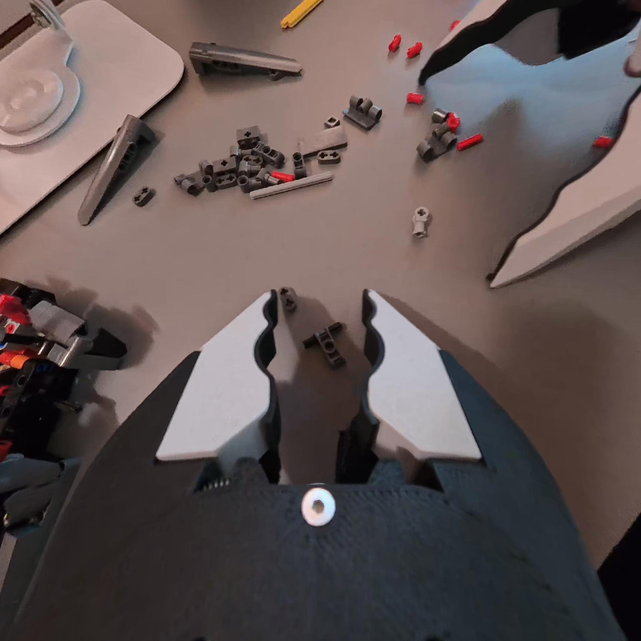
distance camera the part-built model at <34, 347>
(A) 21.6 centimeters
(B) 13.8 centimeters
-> B
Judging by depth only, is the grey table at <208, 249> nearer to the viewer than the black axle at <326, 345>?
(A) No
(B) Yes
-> A
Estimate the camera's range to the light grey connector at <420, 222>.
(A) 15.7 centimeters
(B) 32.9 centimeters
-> A
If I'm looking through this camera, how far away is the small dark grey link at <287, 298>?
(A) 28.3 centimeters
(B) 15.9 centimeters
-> B
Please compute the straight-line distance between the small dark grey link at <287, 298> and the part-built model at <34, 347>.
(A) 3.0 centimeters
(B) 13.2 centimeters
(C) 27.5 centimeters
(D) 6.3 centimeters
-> B
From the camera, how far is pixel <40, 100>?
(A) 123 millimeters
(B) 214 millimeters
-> B
